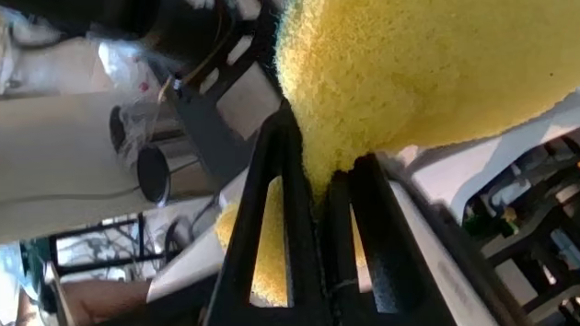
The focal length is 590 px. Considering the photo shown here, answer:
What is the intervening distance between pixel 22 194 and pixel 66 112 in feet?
1.611

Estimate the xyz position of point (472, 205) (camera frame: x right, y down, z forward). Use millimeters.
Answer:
(337, 79, 1125)

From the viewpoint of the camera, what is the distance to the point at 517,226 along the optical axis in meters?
1.070

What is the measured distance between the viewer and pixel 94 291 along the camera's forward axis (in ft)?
7.167

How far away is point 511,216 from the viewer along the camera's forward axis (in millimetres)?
1082

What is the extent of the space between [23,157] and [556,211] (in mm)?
1428

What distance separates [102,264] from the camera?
2.284 m

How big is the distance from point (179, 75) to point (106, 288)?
189.0 cm

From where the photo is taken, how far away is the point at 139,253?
2.466 m

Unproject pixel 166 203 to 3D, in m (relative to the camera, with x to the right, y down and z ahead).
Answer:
(-0.404, 0.129, 1.902)

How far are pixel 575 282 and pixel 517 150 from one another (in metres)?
0.234

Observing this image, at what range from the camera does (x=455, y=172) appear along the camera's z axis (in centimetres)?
114.9

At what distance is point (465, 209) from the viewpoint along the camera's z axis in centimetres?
113.1

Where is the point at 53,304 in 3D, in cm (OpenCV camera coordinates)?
(-75.0, 44.8, 183.6)

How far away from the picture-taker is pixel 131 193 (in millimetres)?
1891

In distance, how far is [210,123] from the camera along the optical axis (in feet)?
1.846
